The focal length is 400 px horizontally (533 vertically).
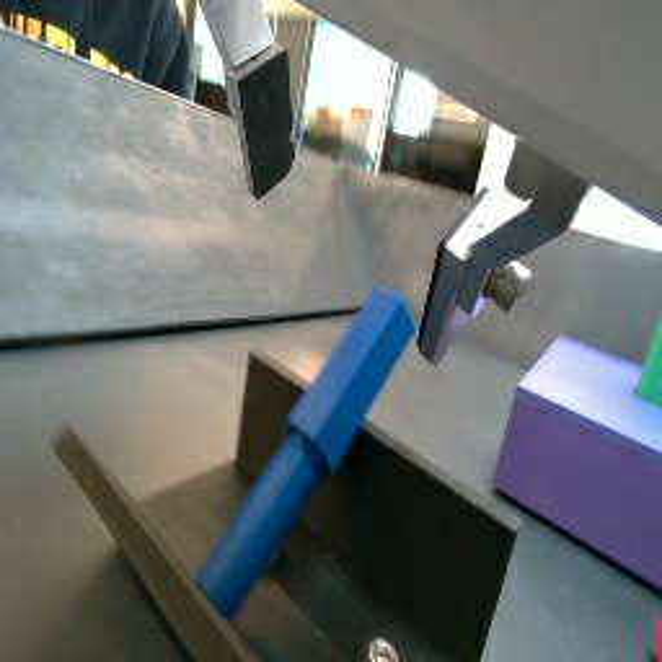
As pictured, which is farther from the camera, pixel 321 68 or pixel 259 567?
pixel 321 68

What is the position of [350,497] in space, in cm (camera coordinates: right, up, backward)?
(1.0, -4.8, -15.5)

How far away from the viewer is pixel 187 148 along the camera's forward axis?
41.2 centimetres

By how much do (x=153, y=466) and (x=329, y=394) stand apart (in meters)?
0.102

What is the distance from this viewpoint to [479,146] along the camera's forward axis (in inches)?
65.47

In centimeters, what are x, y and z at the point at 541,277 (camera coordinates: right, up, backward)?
(27.2, 4.9, -50.0)

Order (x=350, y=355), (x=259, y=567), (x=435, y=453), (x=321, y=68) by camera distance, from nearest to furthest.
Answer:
1. (x=259, y=567)
2. (x=350, y=355)
3. (x=435, y=453)
4. (x=321, y=68)

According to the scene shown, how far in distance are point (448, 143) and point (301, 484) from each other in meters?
1.807

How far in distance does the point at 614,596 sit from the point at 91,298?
335 mm

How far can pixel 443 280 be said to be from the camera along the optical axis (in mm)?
106

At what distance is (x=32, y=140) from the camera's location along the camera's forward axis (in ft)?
0.957

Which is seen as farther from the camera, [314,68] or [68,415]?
[314,68]

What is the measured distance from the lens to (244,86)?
0.137 meters

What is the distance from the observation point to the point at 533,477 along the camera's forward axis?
23.0 centimetres

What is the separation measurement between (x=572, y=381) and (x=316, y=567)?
8.44 inches

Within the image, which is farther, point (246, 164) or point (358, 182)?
point (358, 182)

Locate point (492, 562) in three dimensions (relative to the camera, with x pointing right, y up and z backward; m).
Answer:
(0.052, -0.054, -0.125)

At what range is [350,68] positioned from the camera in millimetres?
1937

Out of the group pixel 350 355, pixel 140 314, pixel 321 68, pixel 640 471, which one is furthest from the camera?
pixel 321 68

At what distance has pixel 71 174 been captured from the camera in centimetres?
30.5

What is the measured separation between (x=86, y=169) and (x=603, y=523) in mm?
392

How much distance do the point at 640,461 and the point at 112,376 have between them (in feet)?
0.967

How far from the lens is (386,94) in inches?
72.58
